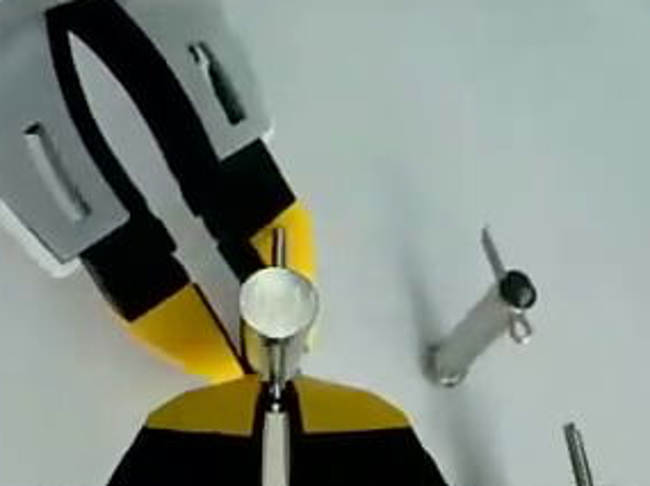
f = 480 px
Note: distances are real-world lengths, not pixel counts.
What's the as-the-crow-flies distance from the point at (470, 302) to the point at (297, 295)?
Approx. 106 millimeters.

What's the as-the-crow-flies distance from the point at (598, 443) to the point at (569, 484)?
Approx. 24 millimeters.

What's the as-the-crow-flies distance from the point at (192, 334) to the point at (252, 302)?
Approx. 19 millimeters.

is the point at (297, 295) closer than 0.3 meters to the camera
Yes.

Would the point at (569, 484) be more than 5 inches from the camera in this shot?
Yes.

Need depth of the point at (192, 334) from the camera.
Approx. 124 millimeters.

